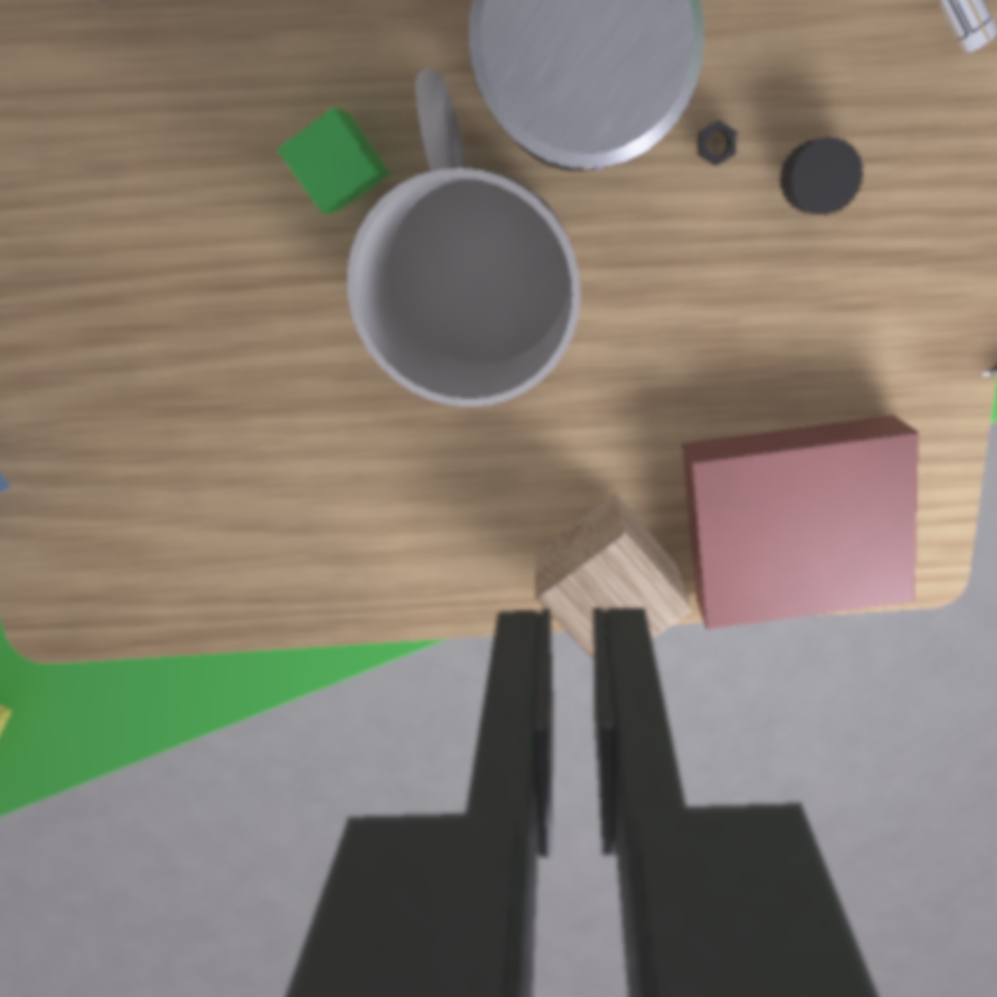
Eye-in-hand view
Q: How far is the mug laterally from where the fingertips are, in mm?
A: 47 millimetres to the left
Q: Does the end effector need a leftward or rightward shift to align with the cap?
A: Right
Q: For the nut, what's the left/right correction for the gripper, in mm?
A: 73 millimetres to the right
